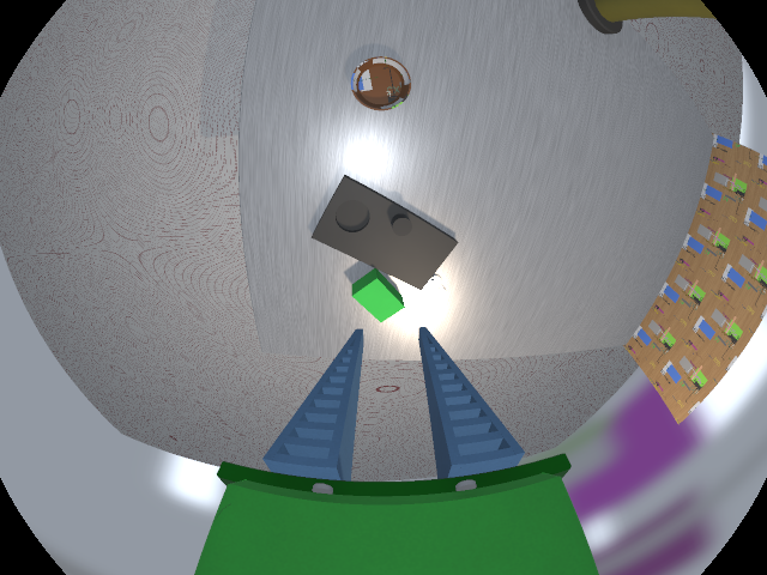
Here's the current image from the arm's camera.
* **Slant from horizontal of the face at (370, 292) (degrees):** 1 deg
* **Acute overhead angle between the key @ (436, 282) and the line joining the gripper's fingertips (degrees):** 49 deg
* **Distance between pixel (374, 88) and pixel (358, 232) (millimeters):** 175 mm
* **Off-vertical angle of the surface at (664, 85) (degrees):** 90 deg
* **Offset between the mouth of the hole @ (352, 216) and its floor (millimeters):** 7 mm
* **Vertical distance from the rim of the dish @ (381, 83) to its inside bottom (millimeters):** 14 mm
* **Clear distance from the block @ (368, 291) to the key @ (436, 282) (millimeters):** 42 mm
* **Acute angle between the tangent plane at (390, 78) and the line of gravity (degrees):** 89 deg
